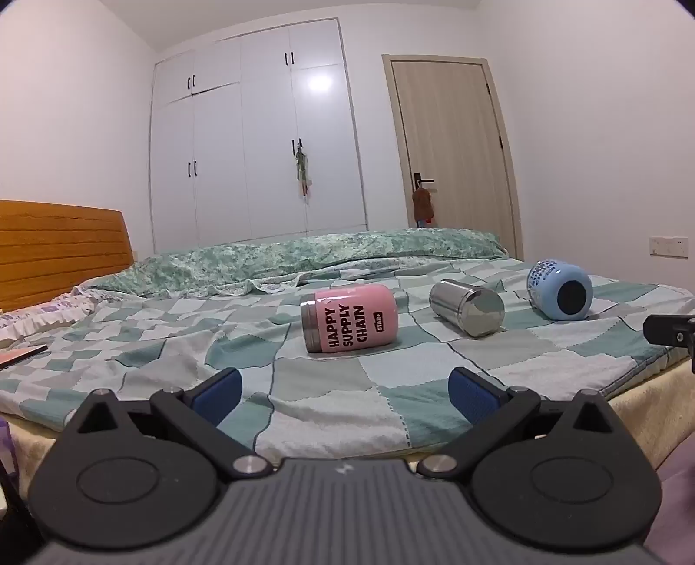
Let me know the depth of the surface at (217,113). approx. 2.18 m
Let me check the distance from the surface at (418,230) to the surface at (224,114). approx. 1.95 m
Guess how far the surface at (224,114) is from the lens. approx. 2.18 m
